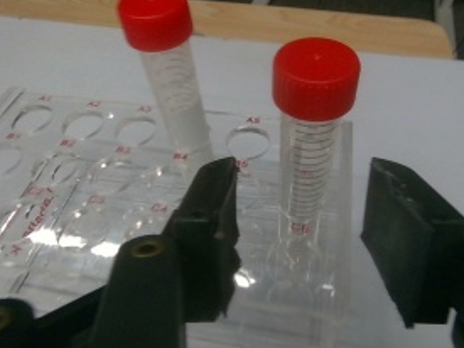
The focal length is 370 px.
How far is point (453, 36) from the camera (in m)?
1.34
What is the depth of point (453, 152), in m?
0.23
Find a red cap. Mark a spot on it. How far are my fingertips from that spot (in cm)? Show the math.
Where the fingertips would meet: pixel (295, 189), depth ≈ 11.2 cm
Red cap: pixel (154, 9), depth ≈ 10.3 cm
Forward = object depth − fingertip depth = 10.3 − 11.2 = -0.9 cm
Right of the fingertips ≈ -4.0 cm
Down from the fingertips ≈ -5.2 cm
Distance = √(forward² + right² + down²) = √((-0.9)² + (-4.0)² + (-5.2)²) = 6.6 cm
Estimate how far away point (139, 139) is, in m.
0.15
